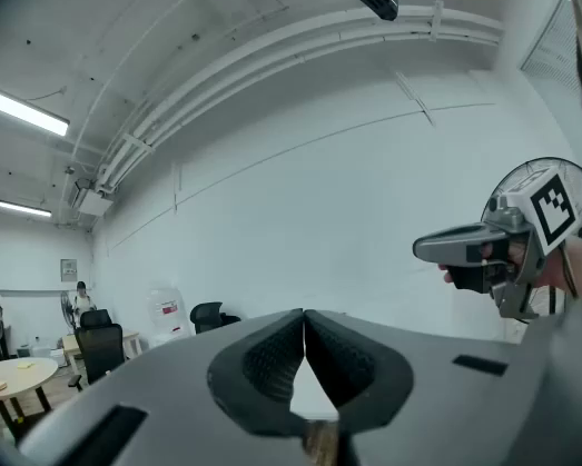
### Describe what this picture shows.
A wide-angle view over a gripper's dark jaws shows a white-walled room with pipes near the ceiling, office chairs, a round table, a person in the background, and a hand on the right holding a grey device with a black-and-white square marker.

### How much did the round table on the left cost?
I can't tell the table's price from the photo.

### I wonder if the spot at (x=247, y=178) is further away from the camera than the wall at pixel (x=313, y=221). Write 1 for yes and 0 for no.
1

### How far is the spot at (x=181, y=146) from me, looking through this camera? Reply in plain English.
Somewhere near 179 centimeters.

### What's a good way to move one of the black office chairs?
Hold it by the backrest and roll it slowly, keeping clear of people and other furniture.

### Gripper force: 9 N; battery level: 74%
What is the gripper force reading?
The gripper force reading is 9 N.

